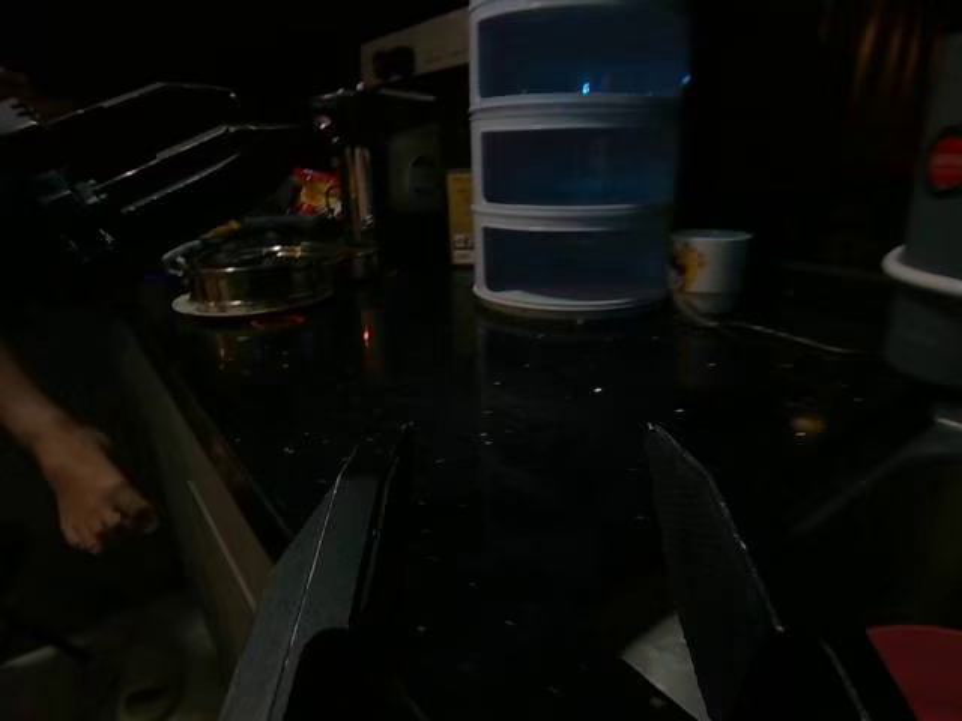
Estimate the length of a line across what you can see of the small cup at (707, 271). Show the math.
Real size ≈ 6.9 cm
Endpoints: (675, 271), (743, 271)
Apparent size = 743 − 675 = 68 px
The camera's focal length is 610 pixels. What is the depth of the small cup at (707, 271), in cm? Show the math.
Distance from the camera = focal length × real size ÷ apparent size = 610 × 6.9 ÷ 68 = 61.9 cm
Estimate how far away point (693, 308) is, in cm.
64.8
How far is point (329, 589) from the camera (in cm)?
7.1
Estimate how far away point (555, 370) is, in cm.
49.8
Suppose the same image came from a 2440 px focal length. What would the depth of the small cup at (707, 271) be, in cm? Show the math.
Distance from the camera = focal length × real size ÷ apparent size = 2440 × 6.9 ÷ 68 = 247.6 cm
